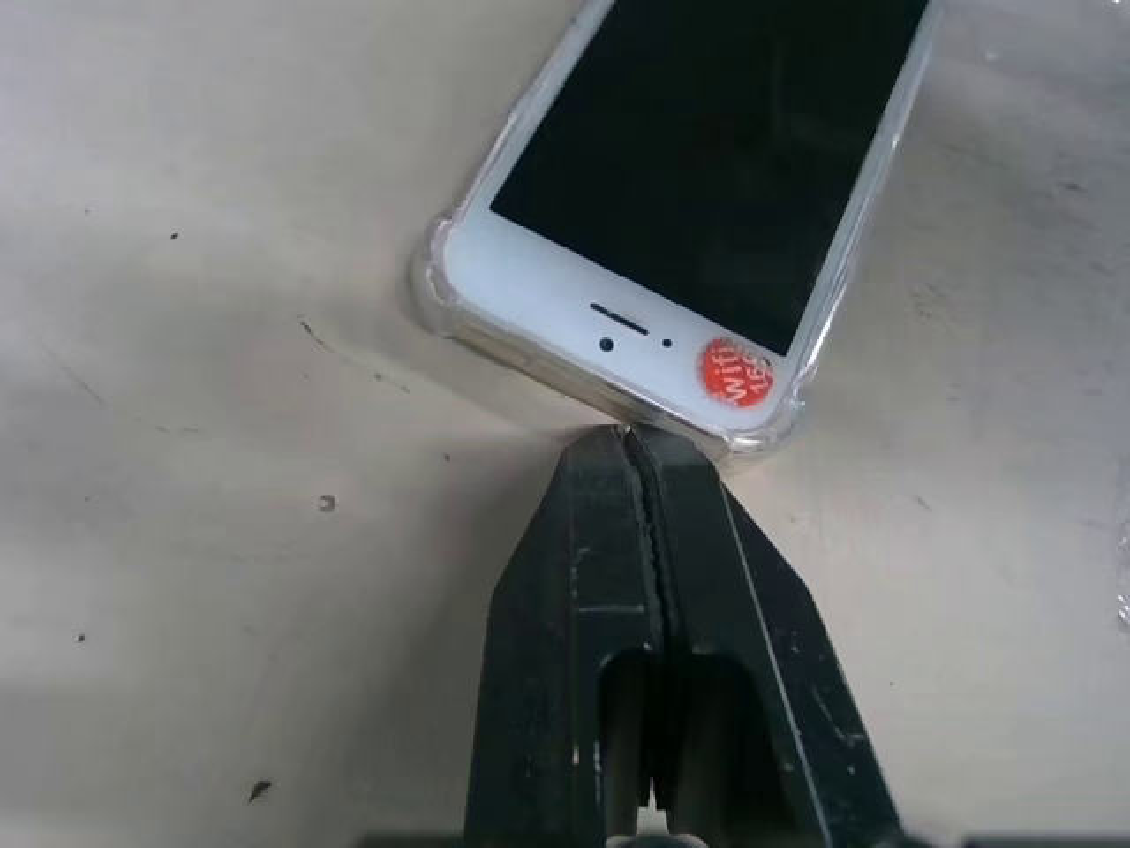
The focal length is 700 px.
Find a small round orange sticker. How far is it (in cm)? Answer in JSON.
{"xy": [735, 373], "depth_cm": 10.2}
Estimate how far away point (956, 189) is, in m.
0.13
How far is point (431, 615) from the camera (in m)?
0.09
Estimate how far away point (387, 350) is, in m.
0.10
